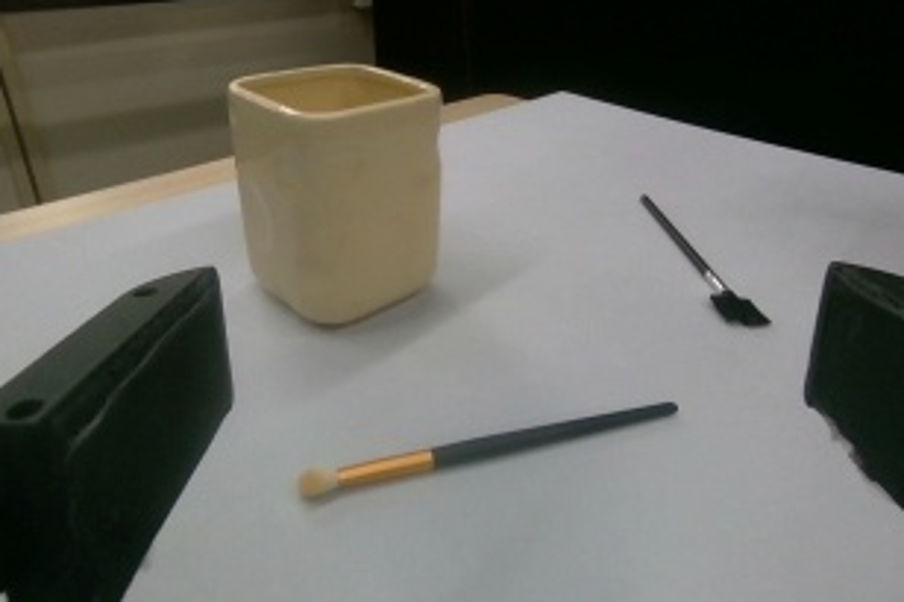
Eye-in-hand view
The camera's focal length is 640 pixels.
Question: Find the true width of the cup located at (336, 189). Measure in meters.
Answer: Maybe 0.098 m.

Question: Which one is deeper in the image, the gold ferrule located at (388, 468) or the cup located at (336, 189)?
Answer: The cup is more distant.

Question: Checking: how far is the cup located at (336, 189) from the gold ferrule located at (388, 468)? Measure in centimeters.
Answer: About 11.7 cm, straight-line.

